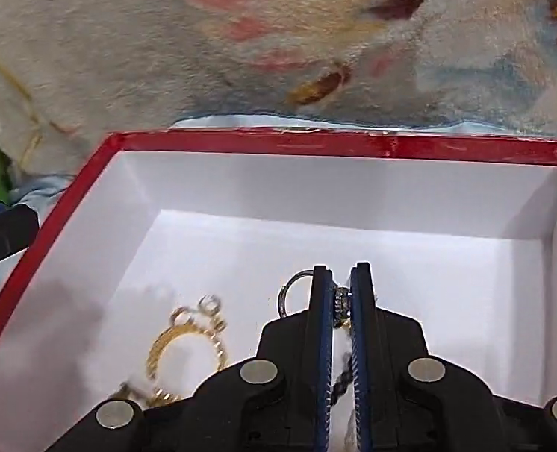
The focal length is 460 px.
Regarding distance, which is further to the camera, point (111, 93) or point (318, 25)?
point (111, 93)

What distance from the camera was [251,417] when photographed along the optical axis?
0.08m

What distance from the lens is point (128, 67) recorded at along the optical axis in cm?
34.1

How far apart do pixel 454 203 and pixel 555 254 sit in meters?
0.07

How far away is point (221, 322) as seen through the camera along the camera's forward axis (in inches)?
12.31

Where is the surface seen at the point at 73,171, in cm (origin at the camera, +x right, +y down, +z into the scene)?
(-23.1, -5.4, 48.0)

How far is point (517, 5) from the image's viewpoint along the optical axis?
21.4 cm

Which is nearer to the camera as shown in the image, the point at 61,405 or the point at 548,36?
the point at 548,36

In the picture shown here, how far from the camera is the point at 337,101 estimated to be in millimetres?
319

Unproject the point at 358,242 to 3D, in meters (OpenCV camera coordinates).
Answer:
(0.055, 0.011, 0.318)

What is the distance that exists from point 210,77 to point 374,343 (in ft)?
0.94

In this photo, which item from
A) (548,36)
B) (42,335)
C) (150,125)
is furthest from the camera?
(150,125)

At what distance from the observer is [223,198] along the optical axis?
13.83 inches

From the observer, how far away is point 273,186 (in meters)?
0.32

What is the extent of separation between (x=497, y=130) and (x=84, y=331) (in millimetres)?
340

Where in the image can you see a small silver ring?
(289, 289)

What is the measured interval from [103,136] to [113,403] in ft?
1.24

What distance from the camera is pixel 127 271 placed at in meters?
0.37
